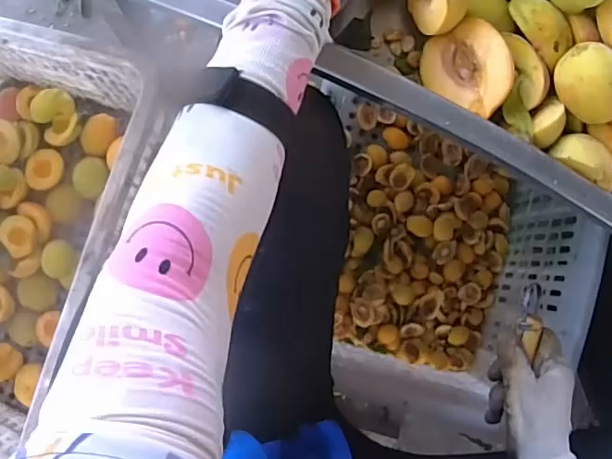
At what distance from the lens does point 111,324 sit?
221mm

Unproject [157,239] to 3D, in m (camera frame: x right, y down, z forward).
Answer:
(-0.065, 0.005, 0.242)

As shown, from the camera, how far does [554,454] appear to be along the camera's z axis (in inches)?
15.32

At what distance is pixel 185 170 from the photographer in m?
0.262

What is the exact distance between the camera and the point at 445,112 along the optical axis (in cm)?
38.5

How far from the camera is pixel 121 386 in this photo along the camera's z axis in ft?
0.667

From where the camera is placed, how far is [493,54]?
38.8cm

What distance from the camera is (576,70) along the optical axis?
37.3 cm

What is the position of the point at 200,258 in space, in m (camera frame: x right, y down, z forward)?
(-0.047, 0.013, 0.249)

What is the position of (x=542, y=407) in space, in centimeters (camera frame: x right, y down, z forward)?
(19.1, 13.5, 40.2)

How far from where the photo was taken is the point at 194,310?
0.239 meters

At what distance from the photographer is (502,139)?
15.22 inches

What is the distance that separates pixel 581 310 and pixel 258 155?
464 mm
